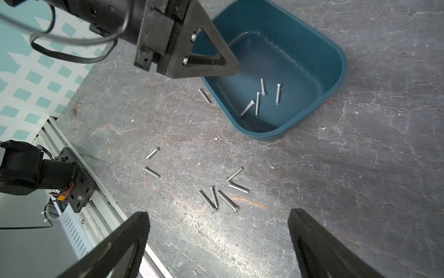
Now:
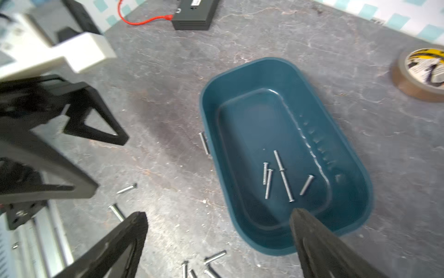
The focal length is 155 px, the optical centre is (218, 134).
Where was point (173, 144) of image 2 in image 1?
[180, 107]
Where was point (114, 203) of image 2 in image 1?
[146, 167]
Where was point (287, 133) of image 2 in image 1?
[273, 59]
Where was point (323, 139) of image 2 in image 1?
[300, 44]
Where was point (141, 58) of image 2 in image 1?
hidden
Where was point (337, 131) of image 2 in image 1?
[307, 27]
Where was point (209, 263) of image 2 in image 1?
[231, 180]
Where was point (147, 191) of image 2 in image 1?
[169, 149]
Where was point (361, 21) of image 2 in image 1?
out of view
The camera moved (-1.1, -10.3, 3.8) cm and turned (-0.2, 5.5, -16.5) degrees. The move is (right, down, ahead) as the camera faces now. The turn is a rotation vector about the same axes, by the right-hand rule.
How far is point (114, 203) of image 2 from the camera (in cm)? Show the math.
Match in image 1: (146, 167)
Lens distortion: small
With the camera's turn undone = (146, 167) rotated by (0.2, -5.5, 16.5) degrees = (120, 143)
Shift in y = 143 - 203 = -60 px
Pixels from centre = 143 - 134 = 9 px
Depth = (focal length × move down - pixels from centre × move ahead) / shift = (155 × (-10.3) - 9 × 3.8) / (-60) = (-1596.5 - 34.2) / (-60) = -1630.7 / (-60) = 27.2 cm
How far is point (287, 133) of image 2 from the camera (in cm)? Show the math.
Match in image 1: (273, 59)
Lens distortion: small, but non-square pixels can throw off triangulation
Estimated depth ≈ 27.4 cm
